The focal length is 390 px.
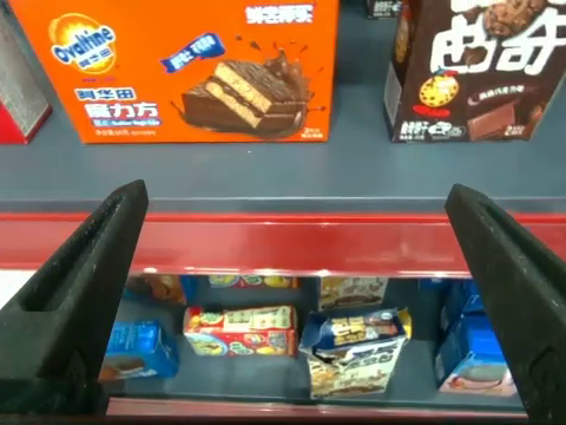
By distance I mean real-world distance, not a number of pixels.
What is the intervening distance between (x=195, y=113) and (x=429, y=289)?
0.492m

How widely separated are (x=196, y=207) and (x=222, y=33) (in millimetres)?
96

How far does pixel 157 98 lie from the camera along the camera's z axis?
23.6cm

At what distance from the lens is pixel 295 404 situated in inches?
19.89

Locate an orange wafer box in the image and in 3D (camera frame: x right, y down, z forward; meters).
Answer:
[178, 71], at (-0.060, -0.082, 0.223)

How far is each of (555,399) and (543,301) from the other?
1.9 cm

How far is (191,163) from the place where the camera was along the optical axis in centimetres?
25.0

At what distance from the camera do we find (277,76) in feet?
0.737

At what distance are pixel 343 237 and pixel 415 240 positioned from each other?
4.1 centimetres

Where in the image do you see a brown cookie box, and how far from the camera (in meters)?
(486, 65), 0.222 meters

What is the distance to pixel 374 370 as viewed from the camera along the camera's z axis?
0.466m

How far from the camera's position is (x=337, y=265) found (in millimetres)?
232

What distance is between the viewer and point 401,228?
22.5cm

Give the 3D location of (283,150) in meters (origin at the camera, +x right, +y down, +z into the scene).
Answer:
(0.000, -0.041, 0.257)

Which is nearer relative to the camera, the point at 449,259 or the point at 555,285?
the point at 555,285

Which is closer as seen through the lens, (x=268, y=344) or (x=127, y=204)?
(x=127, y=204)

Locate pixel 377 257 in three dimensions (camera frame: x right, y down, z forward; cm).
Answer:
(5.5, 2.6, 23.1)

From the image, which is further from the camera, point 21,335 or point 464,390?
point 464,390

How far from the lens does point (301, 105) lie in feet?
0.787
